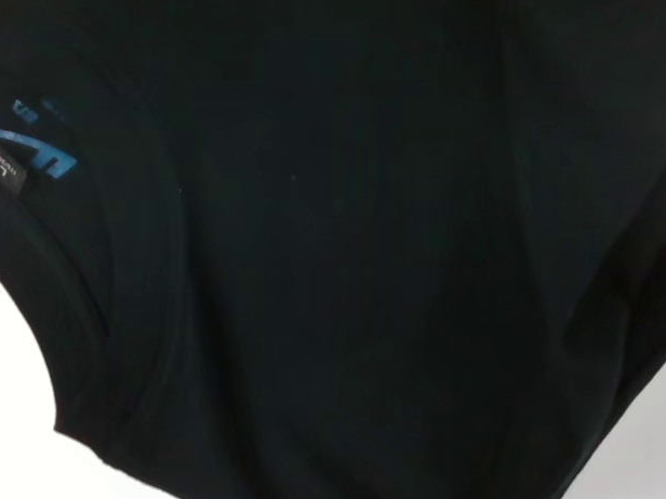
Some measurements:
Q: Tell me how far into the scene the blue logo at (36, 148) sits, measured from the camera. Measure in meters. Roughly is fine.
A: 0.24 m from the camera.
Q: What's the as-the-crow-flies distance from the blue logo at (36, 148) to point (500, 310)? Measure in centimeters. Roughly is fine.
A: About 17 cm apart.
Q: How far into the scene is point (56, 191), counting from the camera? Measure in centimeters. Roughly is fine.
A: 24 cm from the camera.
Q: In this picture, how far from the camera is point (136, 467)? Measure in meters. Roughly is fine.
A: It's 0.23 m away.
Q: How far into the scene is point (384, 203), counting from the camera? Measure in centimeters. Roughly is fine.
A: Estimated at 21 cm.
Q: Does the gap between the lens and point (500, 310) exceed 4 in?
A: Yep.
